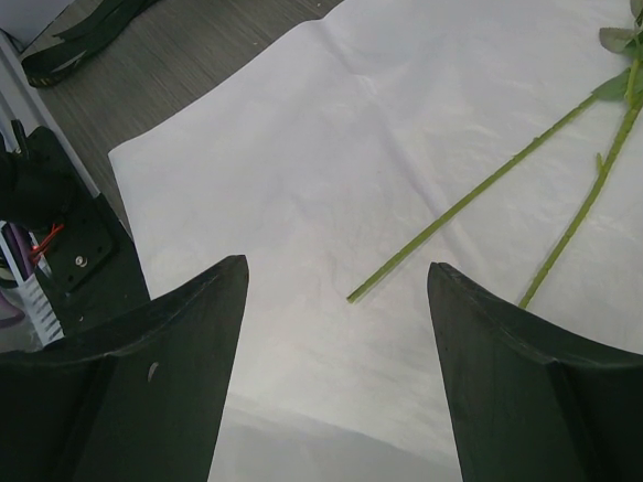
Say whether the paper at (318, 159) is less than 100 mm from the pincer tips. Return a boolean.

False

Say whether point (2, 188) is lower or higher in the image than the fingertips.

Higher

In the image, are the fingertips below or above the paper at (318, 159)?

Below

